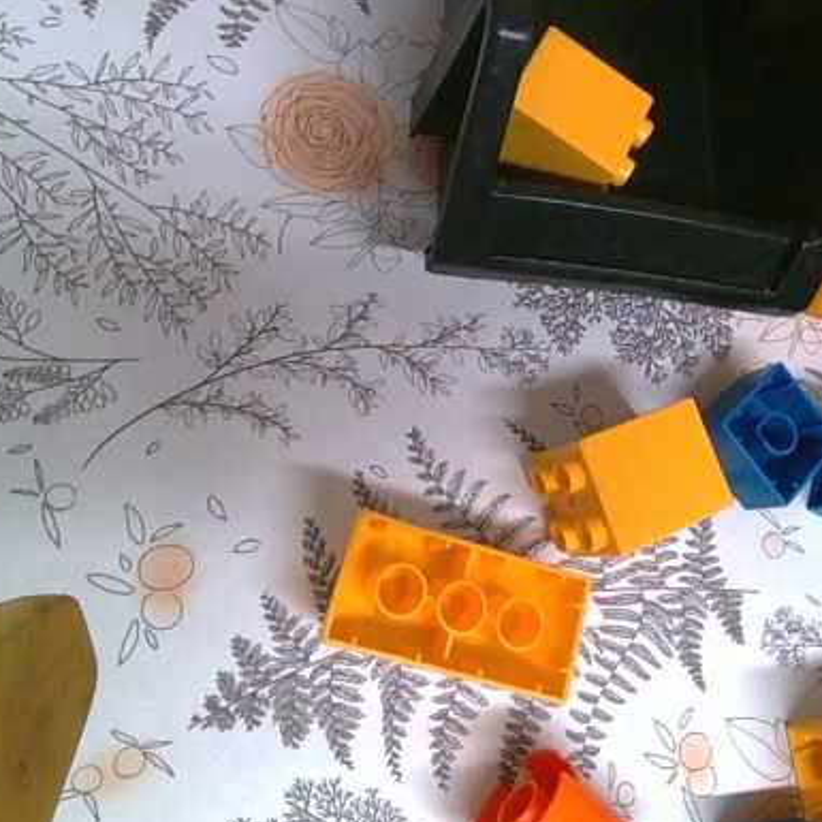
1. The blue brick near (771,438) lands on which side, right or left, if the image is flipped side-to-side?
left
2. Is the list [the blue brick near (771,438), the smooth-sided yellow-orange brick near (639,481)] already sorted by image x from largest to smallest, with x growing rightward?
yes
